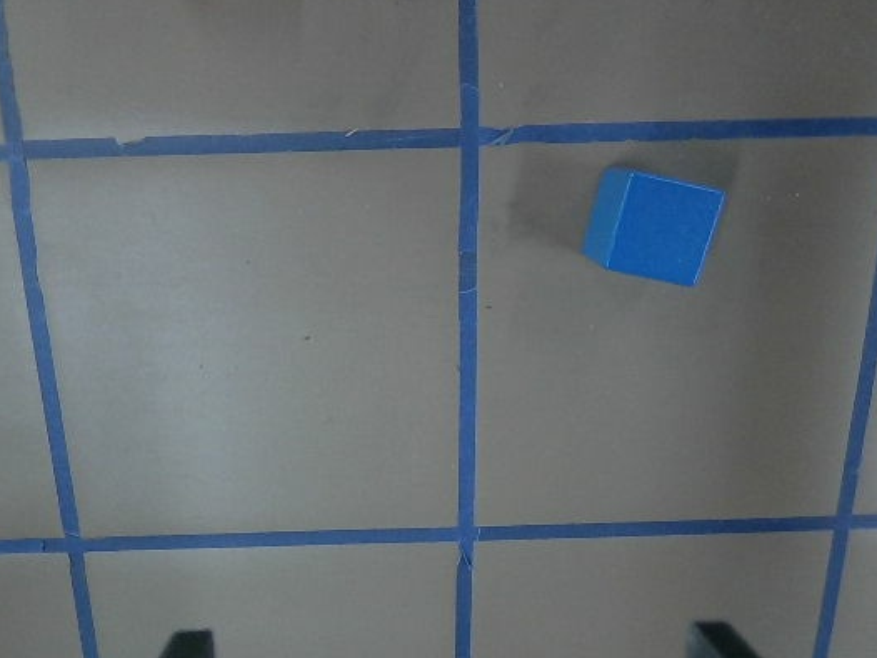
To grasp the blue block, the gripper must open about 62 mm.
